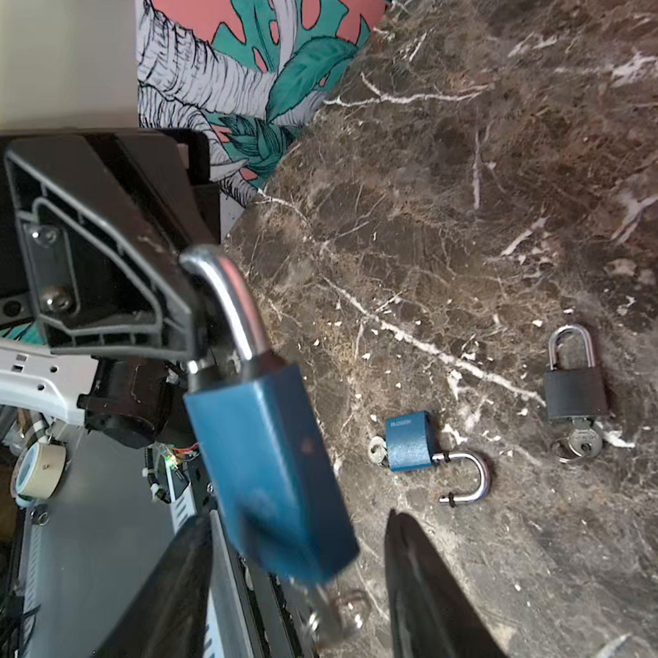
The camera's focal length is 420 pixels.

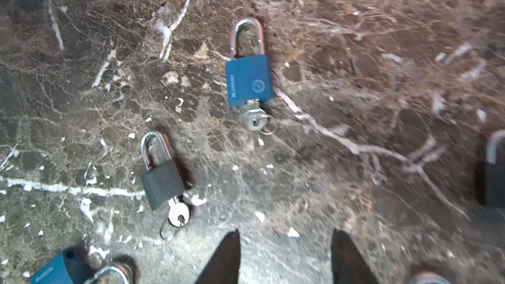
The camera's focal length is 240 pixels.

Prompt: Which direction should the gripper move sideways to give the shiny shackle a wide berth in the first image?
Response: left

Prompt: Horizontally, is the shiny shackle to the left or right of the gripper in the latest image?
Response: left

